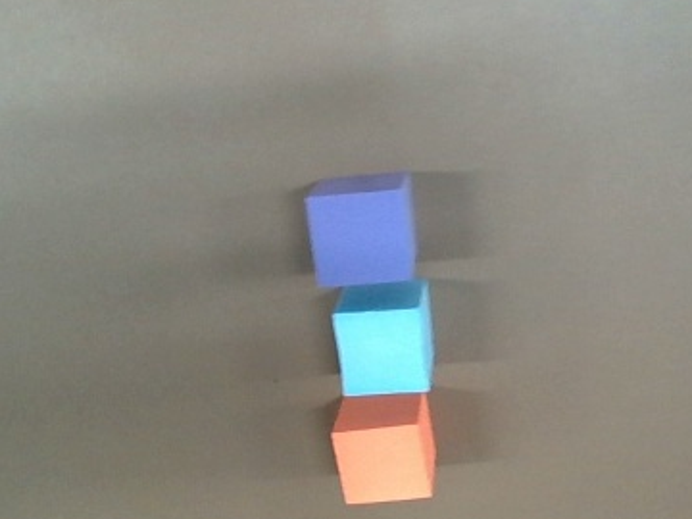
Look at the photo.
excess range of pixel (158, 425) relative to pixel (494, 227) = 3.8 inches
pixel (598, 160) camera distance = 19.3 inches
pixel (558, 14) distance to camera = 18.3 inches
pixel (518, 62) depth value = 18.9 inches
depth of pixel (141, 52) = 20.5 inches
